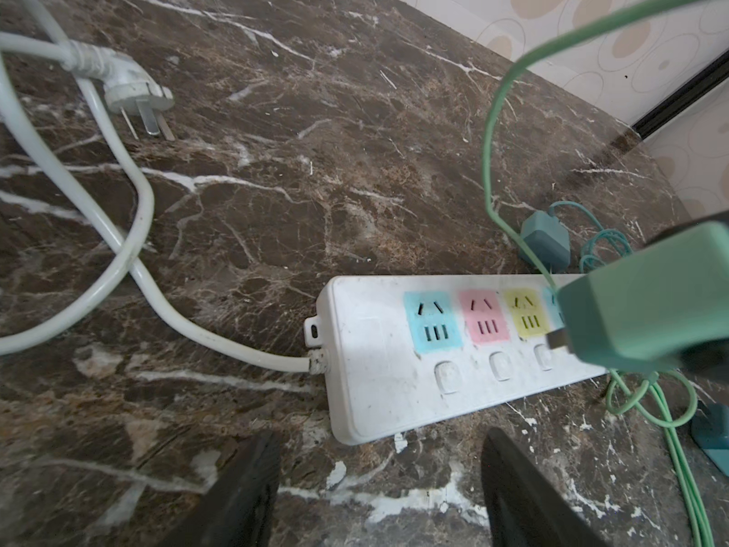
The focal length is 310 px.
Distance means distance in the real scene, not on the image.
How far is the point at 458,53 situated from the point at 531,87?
155 millimetres

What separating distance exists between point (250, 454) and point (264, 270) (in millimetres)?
116

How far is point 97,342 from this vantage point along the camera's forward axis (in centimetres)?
14.2

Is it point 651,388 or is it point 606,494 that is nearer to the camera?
point 606,494

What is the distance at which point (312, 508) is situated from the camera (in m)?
0.145

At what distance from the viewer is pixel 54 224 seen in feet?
0.508

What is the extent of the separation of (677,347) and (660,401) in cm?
27.6

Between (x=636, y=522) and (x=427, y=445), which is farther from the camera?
(x=636, y=522)

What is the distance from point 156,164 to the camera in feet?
0.615

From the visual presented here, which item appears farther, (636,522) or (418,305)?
(636,522)

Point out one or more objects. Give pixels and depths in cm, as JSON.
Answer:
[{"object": "mint plug", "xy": [673, 308], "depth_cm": 7.7}, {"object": "strip", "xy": [385, 379], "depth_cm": 15.3}]

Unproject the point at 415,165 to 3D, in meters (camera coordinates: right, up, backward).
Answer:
(0.048, 0.094, -0.283)

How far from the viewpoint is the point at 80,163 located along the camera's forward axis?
0.563ft

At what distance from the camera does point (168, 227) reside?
0.175 m

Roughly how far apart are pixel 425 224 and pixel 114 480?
23.0cm

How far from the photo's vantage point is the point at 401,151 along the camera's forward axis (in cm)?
28.4

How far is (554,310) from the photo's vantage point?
0.746ft

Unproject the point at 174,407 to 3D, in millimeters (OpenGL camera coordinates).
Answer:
(-85, -56, -142)
